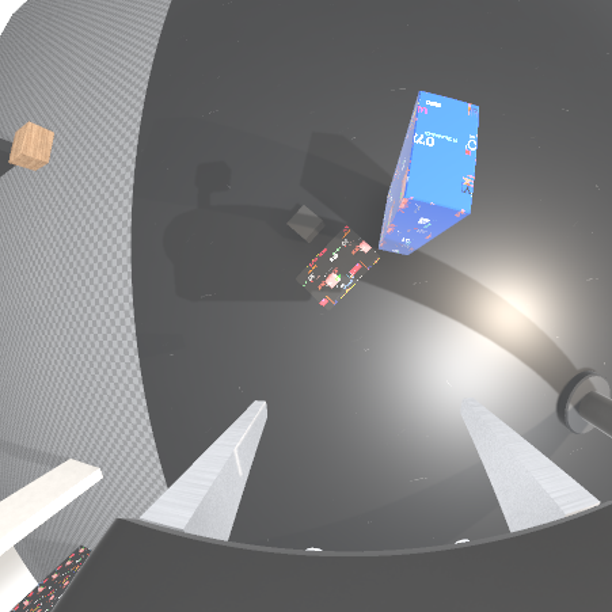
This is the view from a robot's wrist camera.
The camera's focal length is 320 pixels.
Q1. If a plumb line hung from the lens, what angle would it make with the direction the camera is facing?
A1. Approx. 10 degrees.

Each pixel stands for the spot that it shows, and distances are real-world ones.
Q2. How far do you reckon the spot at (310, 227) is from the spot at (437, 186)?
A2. Approx. 203 millimetres.

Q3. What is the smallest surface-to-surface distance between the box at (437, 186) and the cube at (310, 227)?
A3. Approx. 64 millimetres.

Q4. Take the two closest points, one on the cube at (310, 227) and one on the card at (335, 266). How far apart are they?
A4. Approx. 16 millimetres.

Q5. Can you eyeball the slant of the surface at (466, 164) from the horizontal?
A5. Approx. 0 degrees.

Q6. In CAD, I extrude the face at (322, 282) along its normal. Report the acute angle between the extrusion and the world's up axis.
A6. Approx. 0 degrees.

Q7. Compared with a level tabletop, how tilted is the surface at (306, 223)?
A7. Approx. 1 degree.

